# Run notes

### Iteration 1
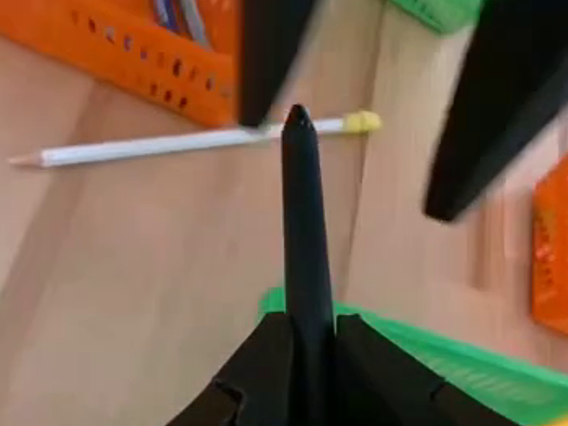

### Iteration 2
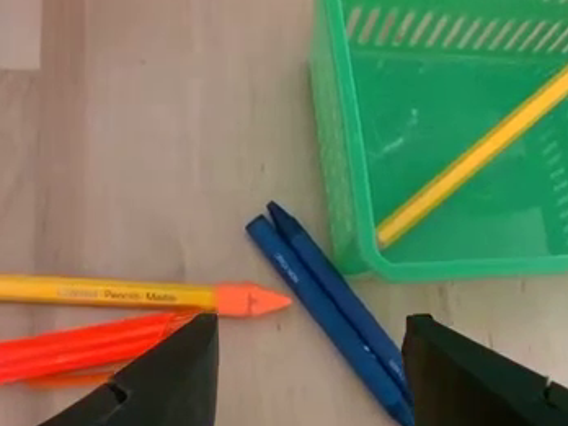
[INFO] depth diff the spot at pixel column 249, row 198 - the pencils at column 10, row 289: 31 millimetres
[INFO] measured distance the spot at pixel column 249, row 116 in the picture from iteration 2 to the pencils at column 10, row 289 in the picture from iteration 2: 98 millimetres
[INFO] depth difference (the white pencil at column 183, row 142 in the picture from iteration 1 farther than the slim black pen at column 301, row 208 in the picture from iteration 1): 125 millimetres
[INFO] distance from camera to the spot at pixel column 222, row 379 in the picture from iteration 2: 163 millimetres
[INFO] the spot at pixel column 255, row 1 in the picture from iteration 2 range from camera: 211 millimetres
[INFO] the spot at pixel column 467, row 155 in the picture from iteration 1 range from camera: 133 millimetres
